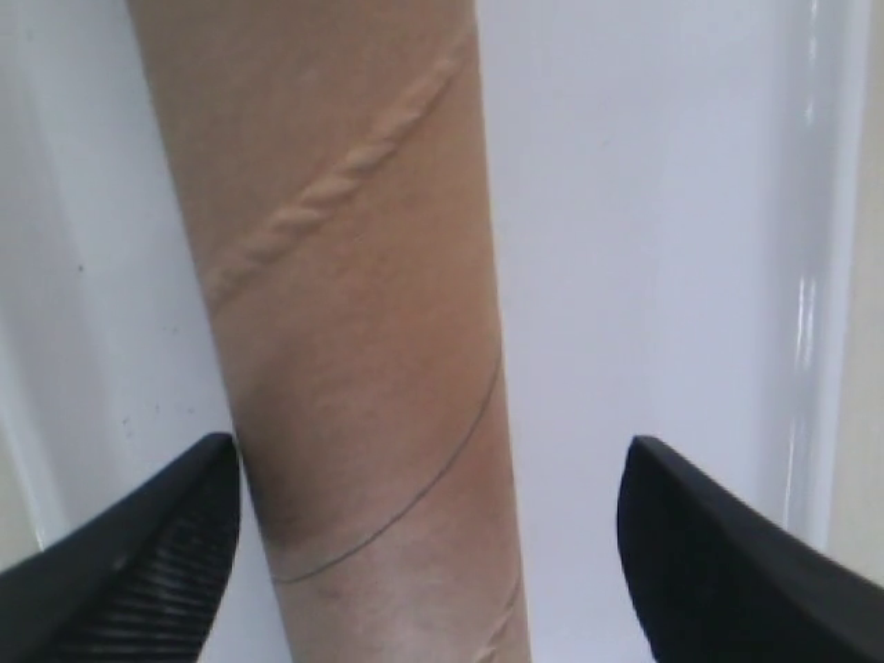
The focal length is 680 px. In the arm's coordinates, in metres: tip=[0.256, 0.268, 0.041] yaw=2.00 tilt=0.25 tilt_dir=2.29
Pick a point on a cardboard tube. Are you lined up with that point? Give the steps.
Cardboard tube: pixel (321, 120)
Spot straight below the gripper: (437, 484)
Offset right in the picture: about -0.019 m
Offset up in the picture: about 0.062 m
Picture right, in the arm's axes = (cos(yaw), sin(yaw)) = (cos(2.00), sin(2.00)) = (-0.416, 0.909)
Picture up, in the arm's axes = (-sin(yaw), cos(yaw)) = (-0.909, -0.416)
Move = offset right * picture right + offset up * picture up = -0.019 * (-0.416, 0.909) + 0.062 * (-0.909, -0.416) = (-0.048, -0.043) m
Goal = tip + move = (0.256, 0.268) + (-0.048, -0.043) = (0.208, 0.225) m
Length of the move = sqrt((-0.048)^2 + (-0.043)^2) = 0.064 m
Lined up (within 0.02 m)? 0.064 >= 0.02, so no
